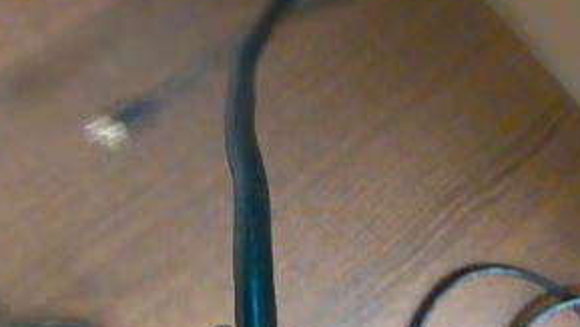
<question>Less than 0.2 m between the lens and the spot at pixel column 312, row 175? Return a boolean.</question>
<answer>False</answer>
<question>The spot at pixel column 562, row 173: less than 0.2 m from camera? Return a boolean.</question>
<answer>False</answer>
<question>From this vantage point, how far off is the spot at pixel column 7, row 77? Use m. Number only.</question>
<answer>0.42</answer>
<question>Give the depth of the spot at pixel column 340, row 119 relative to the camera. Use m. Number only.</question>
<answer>0.46</answer>
